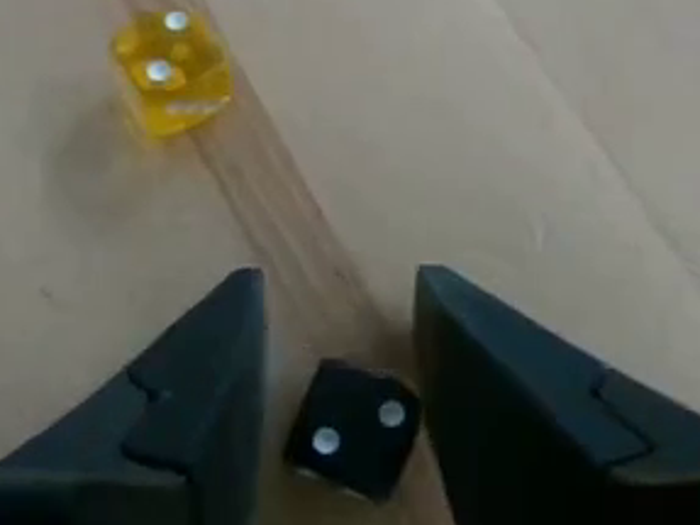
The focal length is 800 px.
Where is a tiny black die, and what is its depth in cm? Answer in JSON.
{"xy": [352, 428], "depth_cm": 9.6}
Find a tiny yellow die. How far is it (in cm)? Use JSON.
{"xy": [167, 69], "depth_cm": 11.3}
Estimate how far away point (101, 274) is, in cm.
10.7
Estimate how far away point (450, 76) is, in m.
0.121
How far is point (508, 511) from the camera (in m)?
0.075
